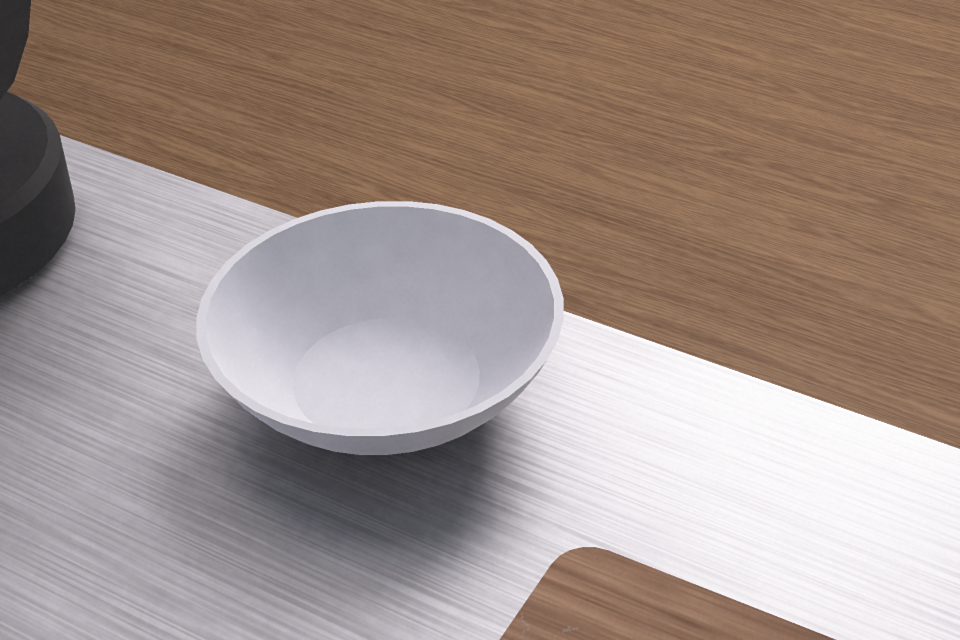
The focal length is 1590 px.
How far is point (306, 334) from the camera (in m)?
0.53
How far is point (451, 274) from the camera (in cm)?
53.2
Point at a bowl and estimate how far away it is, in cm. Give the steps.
Position in the image: (380, 325)
Edges: (196, 328), (560, 328)
Apparent span = 560 - 196 = 364 px
True span: about 11.1 cm
Distance from the camera = focal length * true span / apparent span = 1590 * 11.1 / 364 = 48.5 cm
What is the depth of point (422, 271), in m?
0.54
